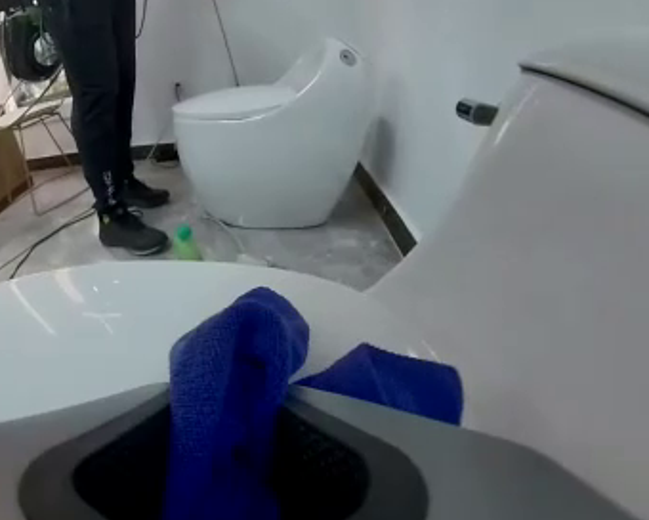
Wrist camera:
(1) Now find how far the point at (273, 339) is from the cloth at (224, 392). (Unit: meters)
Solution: My estimate is 0.02m.
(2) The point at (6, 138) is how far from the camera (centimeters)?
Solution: 85cm from the camera.
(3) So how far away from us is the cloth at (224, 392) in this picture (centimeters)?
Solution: 8cm from the camera.
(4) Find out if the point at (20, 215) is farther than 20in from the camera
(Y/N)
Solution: Y
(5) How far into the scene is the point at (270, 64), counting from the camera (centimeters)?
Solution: Somewhere near 129cm.
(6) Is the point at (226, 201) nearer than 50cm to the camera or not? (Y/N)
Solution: N
